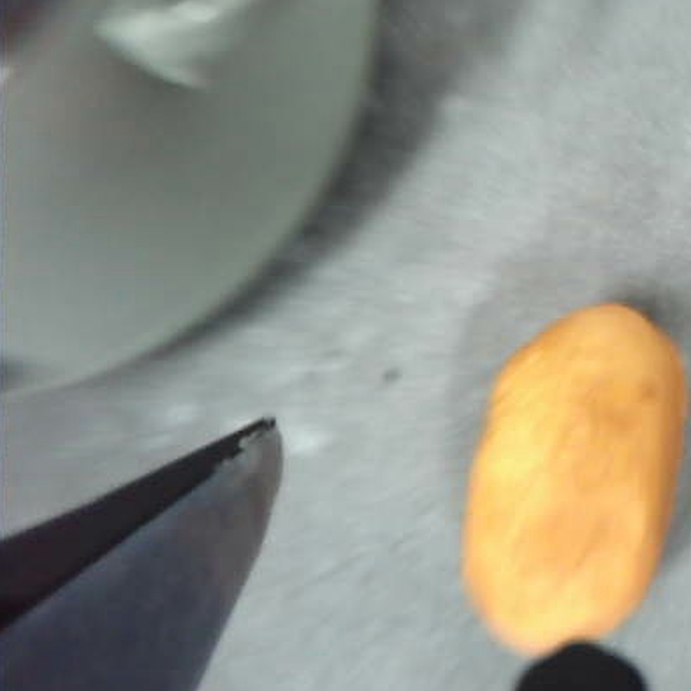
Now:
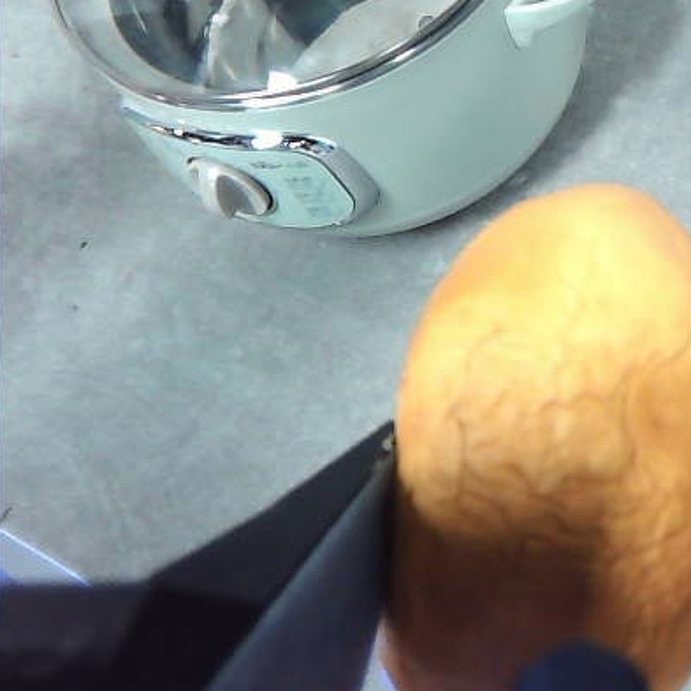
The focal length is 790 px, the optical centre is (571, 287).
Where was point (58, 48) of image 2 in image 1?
out of view
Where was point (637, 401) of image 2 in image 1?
moved
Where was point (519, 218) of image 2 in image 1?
moved
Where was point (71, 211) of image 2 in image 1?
out of view
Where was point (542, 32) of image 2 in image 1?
[232, 39]
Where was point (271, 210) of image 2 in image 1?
out of view
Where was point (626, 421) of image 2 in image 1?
moved
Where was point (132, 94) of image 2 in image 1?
out of view
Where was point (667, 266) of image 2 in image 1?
moved
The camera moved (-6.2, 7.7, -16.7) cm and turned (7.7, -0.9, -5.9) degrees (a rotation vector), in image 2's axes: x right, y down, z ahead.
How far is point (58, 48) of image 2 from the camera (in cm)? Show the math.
In image 1: out of view, so can't triangulate
Depth: about 54.4 cm
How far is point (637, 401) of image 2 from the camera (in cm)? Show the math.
In image 1: it moved, so can't triangulate
Depth: about 9.8 cm
